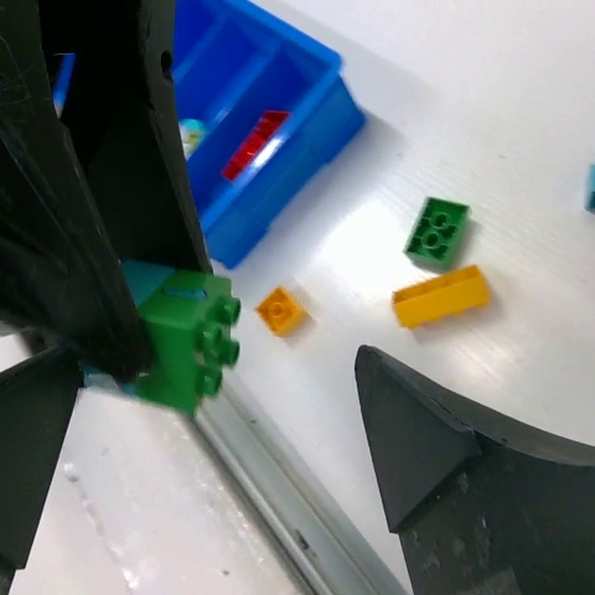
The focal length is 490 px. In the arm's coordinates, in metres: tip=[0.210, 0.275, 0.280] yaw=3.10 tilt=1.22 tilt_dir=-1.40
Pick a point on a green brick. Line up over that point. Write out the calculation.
Green brick: at (436, 236)
Where the gripper would land: (214, 356)
Offset right in the picture: about 0.040 m
Offset up in the picture: about 0.124 m
Picture right, in the arm's axes = (cos(yaw), sin(yaw)) = (cos(3.10), sin(3.10)) = (-0.999, 0.042)
Picture up, in the arm's axes = (-sin(yaw), cos(yaw)) = (-0.042, -0.999)
Move = offset right * picture right + offset up * picture up = 0.040 * (-0.999, 0.042) + 0.124 * (-0.042, -0.999) = (-0.045, -0.122) m
Goal = tip + move = (0.210, 0.275) + (-0.045, -0.122) = (0.165, 0.153) m
Length of the move = sqrt((-0.045)^2 + (-0.122)^2) = 0.130 m
Lined up to begin with (within 0.02 m)? 0.130 >= 0.02, so no
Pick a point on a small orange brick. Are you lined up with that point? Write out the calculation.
Small orange brick: at (279, 310)
Where the gripper would land: (214, 356)
Offset right in the picture: about -0.094 m (as if seen from straight overhead; perspective puts the point's pixel right of the landing spot)
Offset up in the picture: about 0.083 m
Picture right, in the arm's axes = (cos(yaw), sin(yaw)) = (cos(3.10), sin(3.10)) = (-0.999, 0.042)
Picture up, in the arm's axes = (-sin(yaw), cos(yaw)) = (-0.042, -0.999)
Move = offset right * picture right + offset up * picture up = -0.094 * (-0.999, 0.042) + 0.083 * (-0.042, -0.999) = (0.090, -0.087) m
Goal = tip + move = (0.210, 0.275) + (0.090, -0.087) = (0.300, 0.188) m
Length of the move = sqrt(0.090^2 + (-0.087)^2) = 0.125 m
Lined up (within 0.02 m)? 0.125 >= 0.02, so no
